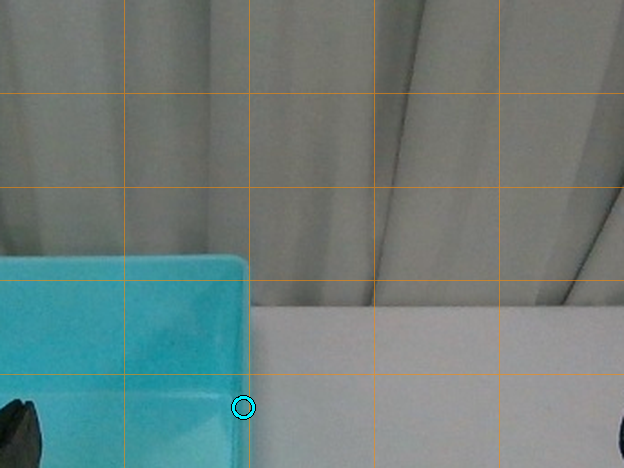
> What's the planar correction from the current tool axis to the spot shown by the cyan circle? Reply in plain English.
The gripper is lined up with the spot shown by the cyan circle once it moves 1.4 cm to the left and 15.2 cm down.
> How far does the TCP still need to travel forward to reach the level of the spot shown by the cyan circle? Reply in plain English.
The along-axis distance from the fingertips to the spot shown by the cyan circle works out to 16.9 cm.
